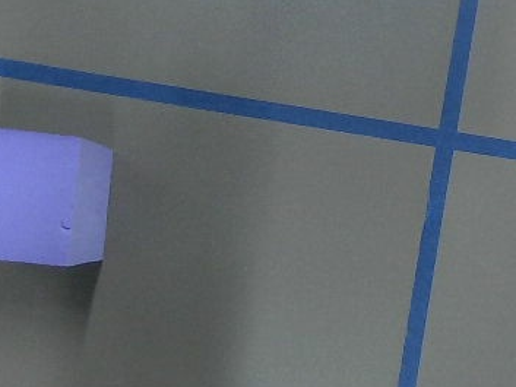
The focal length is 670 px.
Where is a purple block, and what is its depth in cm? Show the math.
Location: (25, 194)
Edges: (18, 260), (31, 131)
Size in the image = sqrt((31 - 18)^2 + (260 - 131)^2) = 130 px
True size ≈ 6.0 cm
Depth = focal length * true size / size in the image = 670 * 6.0 / 130 = 30.9 cm
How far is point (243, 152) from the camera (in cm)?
37.1
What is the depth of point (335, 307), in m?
0.370
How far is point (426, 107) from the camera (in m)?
0.373
